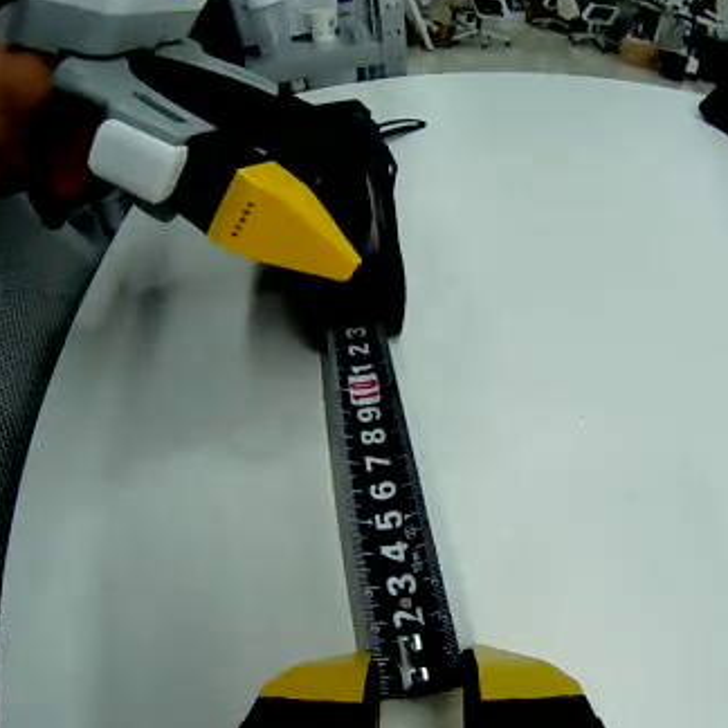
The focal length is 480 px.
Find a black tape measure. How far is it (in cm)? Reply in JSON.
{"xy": [392, 560], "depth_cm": 12.9}
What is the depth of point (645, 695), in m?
0.112
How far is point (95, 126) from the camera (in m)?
0.111
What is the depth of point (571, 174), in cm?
27.5
